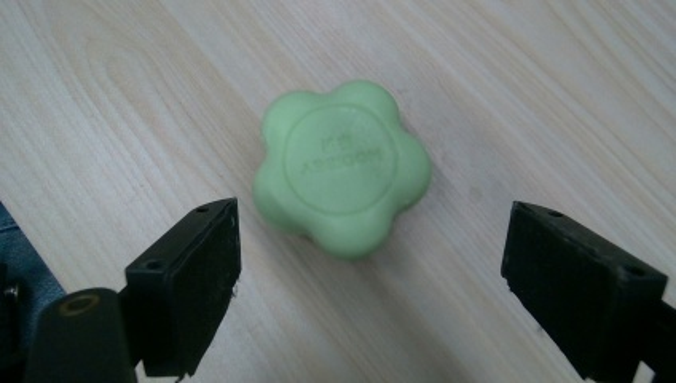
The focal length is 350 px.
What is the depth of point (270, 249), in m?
0.148
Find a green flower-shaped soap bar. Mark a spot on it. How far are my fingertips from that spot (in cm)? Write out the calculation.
Where the fingertips would meet: at (364, 211), depth ≈ 11.2 cm
Green flower-shaped soap bar: at (343, 171), depth ≈ 11.7 cm
Forward = object depth - fingertip depth = 11.7 - 11.2 = 0.5 cm
Right of the fingertips ≈ -0.7 cm
Down from the fingertips ≈ -1.3 cm
Total distance = sqrt(forward^2 + right^2 + down^2) = sqrt(0.5^2 + (-0.7)^2 + (-1.3)^2) = 1.6 cm
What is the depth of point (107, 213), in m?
0.147
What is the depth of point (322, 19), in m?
0.163
